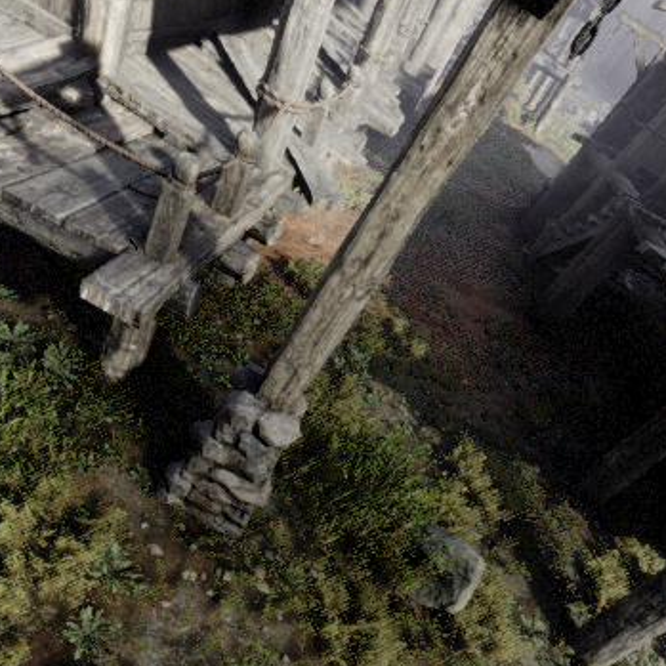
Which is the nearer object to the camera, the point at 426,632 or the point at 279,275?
the point at 426,632

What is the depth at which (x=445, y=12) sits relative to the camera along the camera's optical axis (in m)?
16.1

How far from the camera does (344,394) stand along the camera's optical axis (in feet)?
22.1

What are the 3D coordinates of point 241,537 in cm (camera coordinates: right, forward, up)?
(-77, 487, -172)

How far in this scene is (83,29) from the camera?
640 centimetres

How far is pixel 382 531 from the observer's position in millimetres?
5288

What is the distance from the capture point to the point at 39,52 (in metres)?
6.06

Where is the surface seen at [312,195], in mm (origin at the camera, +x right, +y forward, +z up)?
(-287, 7383, 1507)

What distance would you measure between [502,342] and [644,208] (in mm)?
2952

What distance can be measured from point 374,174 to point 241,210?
360 inches

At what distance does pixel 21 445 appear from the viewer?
429 centimetres

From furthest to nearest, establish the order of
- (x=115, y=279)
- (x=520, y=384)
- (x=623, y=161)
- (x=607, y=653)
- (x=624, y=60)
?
1. (x=624, y=60)
2. (x=623, y=161)
3. (x=520, y=384)
4. (x=607, y=653)
5. (x=115, y=279)

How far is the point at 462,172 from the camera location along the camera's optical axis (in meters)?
18.7

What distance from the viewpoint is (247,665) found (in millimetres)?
4171

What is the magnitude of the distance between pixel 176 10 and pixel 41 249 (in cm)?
366

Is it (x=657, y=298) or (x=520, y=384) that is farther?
(x=520, y=384)

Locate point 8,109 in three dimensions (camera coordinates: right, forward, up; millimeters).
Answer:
(-2811, 5356, 1884)

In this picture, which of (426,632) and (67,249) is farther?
(426,632)

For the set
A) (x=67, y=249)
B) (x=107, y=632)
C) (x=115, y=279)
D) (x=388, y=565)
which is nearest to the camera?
(x=107, y=632)

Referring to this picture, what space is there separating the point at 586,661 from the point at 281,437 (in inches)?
172

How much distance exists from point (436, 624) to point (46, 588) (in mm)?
3508

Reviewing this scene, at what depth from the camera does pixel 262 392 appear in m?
4.33

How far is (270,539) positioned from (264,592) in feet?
1.61
